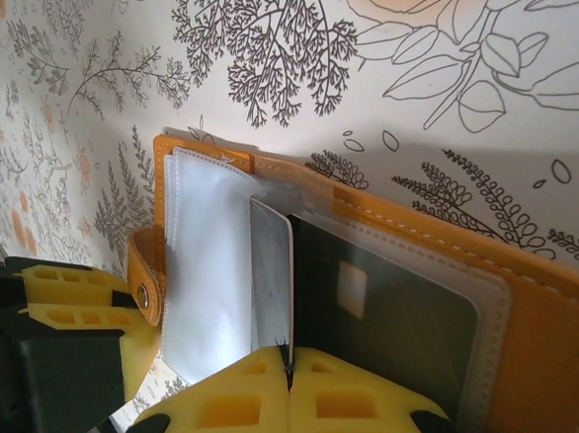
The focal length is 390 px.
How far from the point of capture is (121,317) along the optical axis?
0.167 meters

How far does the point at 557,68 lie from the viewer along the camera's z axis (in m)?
0.068

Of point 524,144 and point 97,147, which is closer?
point 524,144

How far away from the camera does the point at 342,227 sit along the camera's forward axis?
0.305 ft

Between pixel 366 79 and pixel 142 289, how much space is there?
114 mm

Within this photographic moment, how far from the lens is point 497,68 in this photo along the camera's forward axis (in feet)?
0.242

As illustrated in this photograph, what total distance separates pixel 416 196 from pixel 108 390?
0.144m

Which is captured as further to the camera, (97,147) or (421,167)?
(97,147)

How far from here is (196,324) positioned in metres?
0.136

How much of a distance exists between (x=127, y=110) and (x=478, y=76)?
151mm

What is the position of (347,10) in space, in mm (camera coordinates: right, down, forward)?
(14, -49, 92)

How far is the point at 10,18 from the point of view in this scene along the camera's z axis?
0.867 feet

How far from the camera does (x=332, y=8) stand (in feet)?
0.312

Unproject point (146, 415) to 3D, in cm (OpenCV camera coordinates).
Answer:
(-2.3, 3.2, 6.1)

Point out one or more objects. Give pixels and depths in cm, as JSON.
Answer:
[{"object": "card holder", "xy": [548, 310], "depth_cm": 6.7}]

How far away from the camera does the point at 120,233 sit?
0.211 m

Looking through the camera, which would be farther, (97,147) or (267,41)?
(97,147)

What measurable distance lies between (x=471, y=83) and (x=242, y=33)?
7.1 centimetres
